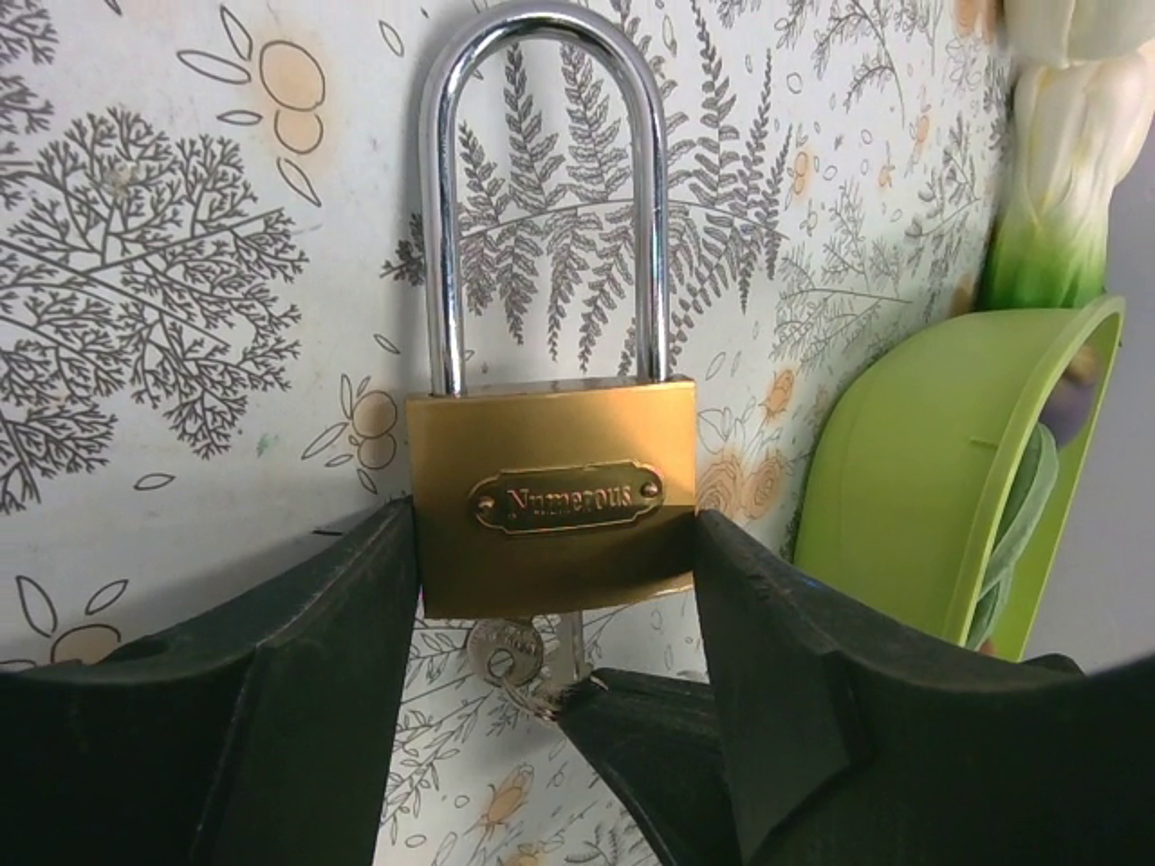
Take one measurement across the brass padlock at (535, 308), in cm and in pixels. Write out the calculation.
True span ≈ 4.6 cm
Edge pixels: (429, 317), (668, 297)
Span in pixels = √((668 − 429)² + (317 − 297)²) = 240 px
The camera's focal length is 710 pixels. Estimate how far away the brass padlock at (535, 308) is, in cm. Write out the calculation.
Depth = focal length × true span / span in pixels = 710 × 4.6 / 240 = 13.6 cm
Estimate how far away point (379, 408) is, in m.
0.139
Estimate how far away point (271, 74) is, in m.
0.108
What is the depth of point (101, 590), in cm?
11.0
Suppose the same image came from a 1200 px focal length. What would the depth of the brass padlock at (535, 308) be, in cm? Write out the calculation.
Depth = focal length × true span / span in pixels = 1200 × 4.6 / 240 = 23.0 cm
